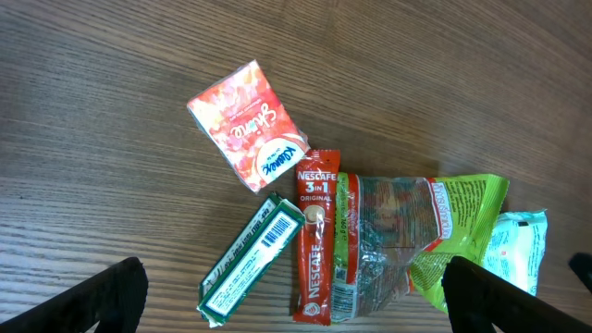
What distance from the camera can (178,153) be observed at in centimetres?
21.0

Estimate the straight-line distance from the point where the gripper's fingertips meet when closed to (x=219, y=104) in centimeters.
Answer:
12.5

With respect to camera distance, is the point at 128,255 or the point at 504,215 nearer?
the point at 128,255

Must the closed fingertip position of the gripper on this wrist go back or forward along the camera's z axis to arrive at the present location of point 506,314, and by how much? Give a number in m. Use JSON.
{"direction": "back", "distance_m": 0.028}

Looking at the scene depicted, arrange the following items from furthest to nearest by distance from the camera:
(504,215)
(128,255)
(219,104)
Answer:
(504,215) > (128,255) > (219,104)

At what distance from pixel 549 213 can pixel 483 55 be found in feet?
0.743

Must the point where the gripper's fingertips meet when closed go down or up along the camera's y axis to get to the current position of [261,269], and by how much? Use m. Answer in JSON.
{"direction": "down", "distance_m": 0.038}

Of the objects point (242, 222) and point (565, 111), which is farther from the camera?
point (565, 111)

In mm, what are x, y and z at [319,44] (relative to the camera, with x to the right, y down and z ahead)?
(18, -94, 230)

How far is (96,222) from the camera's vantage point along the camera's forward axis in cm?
20.1

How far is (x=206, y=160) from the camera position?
218mm

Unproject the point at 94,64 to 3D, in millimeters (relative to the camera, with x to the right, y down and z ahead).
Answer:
(-125, -64, 184)

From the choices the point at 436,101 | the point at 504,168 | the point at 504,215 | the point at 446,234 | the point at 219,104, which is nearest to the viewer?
the point at 219,104

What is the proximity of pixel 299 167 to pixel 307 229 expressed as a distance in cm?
5.1

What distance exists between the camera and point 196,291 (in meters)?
0.234

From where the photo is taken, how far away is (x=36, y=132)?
7.11 inches

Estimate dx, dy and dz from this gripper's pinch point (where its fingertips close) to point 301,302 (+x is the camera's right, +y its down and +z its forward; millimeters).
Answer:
(5, 82, 162)

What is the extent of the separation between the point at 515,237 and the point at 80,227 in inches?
15.11

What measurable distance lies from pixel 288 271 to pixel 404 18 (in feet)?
0.772

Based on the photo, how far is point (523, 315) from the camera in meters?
0.063

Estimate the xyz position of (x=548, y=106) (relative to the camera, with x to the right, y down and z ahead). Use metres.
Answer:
(0.279, -0.067, 0.328)

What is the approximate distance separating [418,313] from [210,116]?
0.298 metres

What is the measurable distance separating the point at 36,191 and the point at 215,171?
11.0 cm

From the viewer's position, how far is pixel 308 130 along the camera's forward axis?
23.9cm

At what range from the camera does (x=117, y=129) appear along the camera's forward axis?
195mm

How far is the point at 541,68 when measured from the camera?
31.3 centimetres

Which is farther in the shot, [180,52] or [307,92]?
[307,92]
